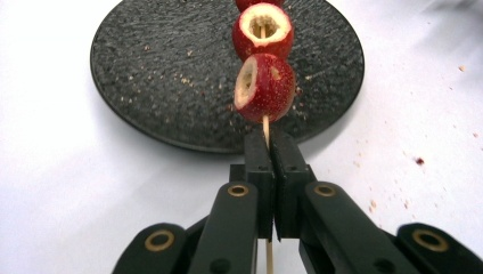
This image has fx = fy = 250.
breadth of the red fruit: 0.9 in.
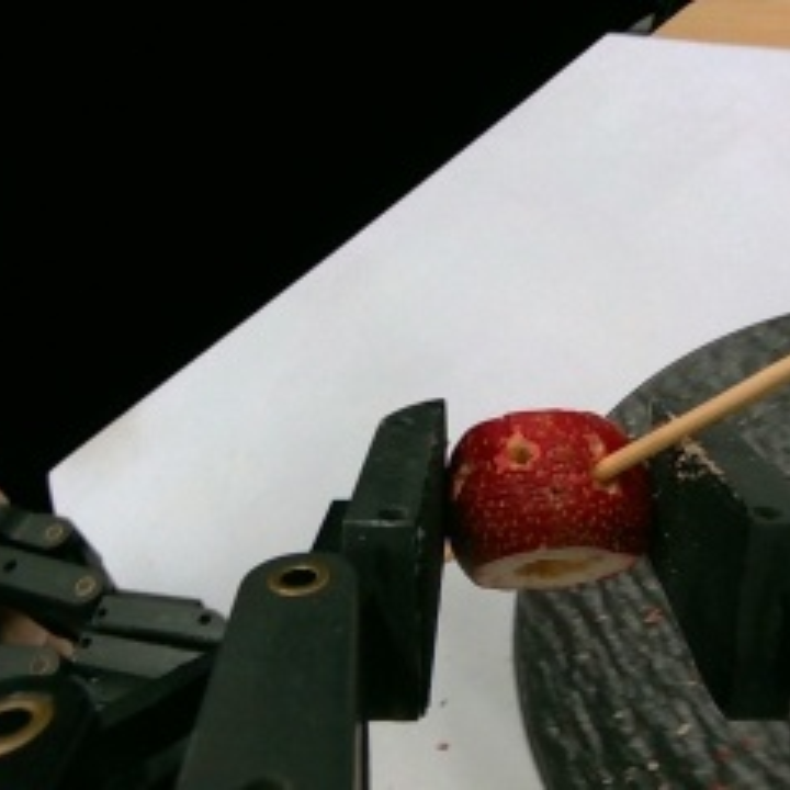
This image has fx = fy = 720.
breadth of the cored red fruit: 1.0 in.
